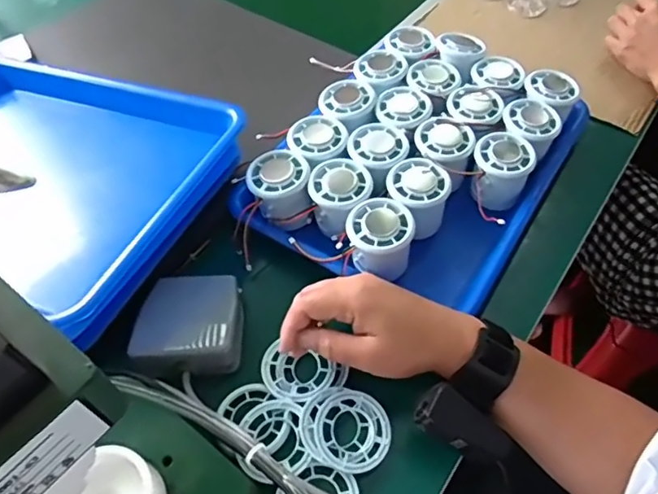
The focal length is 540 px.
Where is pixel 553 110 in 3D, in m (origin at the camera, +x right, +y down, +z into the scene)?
(0.227, -0.138, 0.524)

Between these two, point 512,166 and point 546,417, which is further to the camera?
point 512,166

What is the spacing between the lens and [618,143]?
58.8 cm

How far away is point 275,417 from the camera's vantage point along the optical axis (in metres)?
0.42

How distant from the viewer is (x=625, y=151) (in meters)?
0.58

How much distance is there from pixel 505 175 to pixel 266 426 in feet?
0.97

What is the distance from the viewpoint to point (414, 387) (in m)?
0.41

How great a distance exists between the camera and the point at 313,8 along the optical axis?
1948mm

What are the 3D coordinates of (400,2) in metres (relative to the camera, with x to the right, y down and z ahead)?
(0.265, -0.890, 1.945)

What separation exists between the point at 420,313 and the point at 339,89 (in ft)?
0.88

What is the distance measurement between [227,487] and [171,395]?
0.250 ft

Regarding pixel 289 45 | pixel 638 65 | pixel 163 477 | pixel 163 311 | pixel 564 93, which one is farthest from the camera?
pixel 289 45

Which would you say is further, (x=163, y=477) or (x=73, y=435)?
(x=163, y=477)

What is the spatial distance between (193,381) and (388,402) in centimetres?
15.5

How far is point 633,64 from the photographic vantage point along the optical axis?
0.60 metres

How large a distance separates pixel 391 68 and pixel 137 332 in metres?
0.36

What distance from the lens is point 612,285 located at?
80.6 cm

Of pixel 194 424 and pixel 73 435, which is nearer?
pixel 73 435

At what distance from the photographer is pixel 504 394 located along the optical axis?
383mm

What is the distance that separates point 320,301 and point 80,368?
0.20 meters

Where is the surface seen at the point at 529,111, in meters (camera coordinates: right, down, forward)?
(0.201, -0.135, 0.521)

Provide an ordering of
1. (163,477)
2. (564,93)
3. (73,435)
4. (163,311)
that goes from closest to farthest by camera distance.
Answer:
(73,435), (163,477), (163,311), (564,93)

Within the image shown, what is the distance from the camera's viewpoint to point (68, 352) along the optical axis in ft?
0.65
